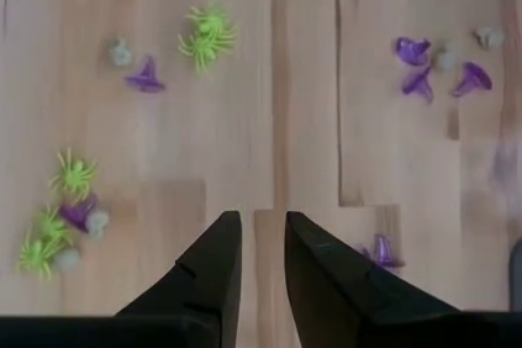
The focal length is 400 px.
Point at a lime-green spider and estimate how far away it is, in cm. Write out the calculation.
Pixel: (74, 179)
Endpoints: (63, 191), (81, 160)
Size in the image = √((81 - 63)² + (191 - 160)²) = 36 px
True size ≈ 2.2 cm
Depth = focal length · true size / size in the image = 400 · 2.2 / 36 = 24.4 cm
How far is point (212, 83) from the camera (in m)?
0.256
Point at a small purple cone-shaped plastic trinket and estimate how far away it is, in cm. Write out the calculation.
Pixel: (380, 249)
Endpoints: (375, 240), (392, 267)
Size in the image = √((392 - 375)² + (267 - 240)²) = 32 px
True size ≈ 2.2 cm
Depth = focal length · true size / size in the image = 400 · 2.2 / 32 = 27.5 cm
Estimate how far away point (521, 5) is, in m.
0.278
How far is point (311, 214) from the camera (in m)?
0.263
